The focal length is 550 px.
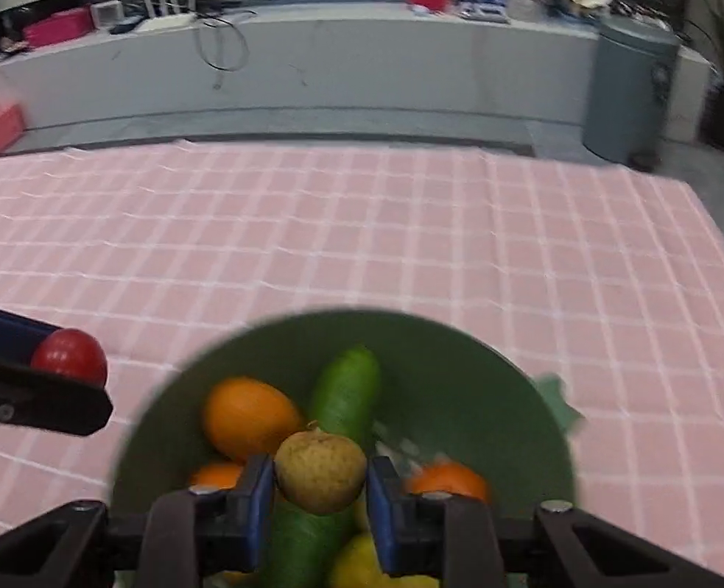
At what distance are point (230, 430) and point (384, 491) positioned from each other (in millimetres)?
144

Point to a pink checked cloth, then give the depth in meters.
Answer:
(367,233), 0.463 meters

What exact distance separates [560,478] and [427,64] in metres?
1.559

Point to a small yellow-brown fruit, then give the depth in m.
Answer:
[321,472], 0.131 m

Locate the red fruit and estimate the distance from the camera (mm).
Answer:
(69, 355), 154 mm

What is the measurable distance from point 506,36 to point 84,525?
166.9cm

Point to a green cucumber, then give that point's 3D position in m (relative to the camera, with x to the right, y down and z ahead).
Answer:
(345, 391), at (-0.008, 0.046, 0.260)

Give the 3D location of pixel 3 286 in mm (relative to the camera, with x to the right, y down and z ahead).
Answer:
(-326, -13, 428)

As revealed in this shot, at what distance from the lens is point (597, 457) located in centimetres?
29.4

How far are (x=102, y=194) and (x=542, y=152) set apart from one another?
1.275 metres

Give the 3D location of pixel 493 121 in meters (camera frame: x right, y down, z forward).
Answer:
(0.414, -0.543, 1.633)

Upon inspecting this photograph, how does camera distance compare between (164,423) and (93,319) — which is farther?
(93,319)

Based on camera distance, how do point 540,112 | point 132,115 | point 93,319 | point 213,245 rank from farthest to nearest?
point 132,115 > point 540,112 > point 213,245 > point 93,319

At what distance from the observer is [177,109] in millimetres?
1719

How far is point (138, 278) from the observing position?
0.428 m

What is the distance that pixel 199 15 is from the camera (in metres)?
1.620

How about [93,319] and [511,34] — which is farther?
[511,34]

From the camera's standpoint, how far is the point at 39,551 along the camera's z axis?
7.1cm

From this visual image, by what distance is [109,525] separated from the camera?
0.280ft

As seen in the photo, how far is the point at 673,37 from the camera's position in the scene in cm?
122.0

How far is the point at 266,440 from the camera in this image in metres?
0.240
